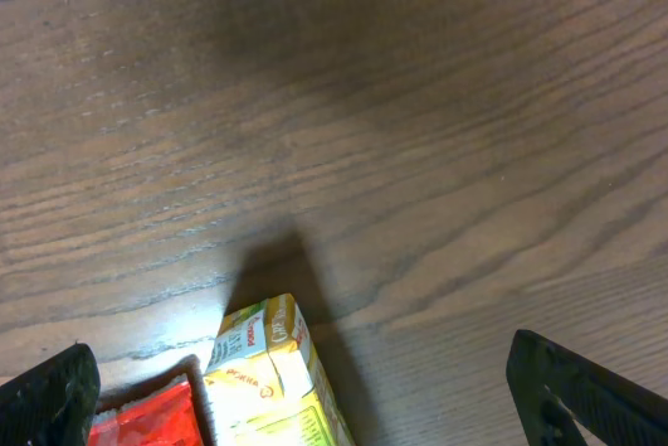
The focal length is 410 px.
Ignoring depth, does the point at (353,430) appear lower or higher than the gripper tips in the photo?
Lower

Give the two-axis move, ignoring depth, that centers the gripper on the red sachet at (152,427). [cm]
Left by 6.6 centimeters, down by 9.3 centimeters

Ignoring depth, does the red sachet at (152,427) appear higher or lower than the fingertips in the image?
Lower

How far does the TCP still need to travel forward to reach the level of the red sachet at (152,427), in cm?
About 6.1 centimeters

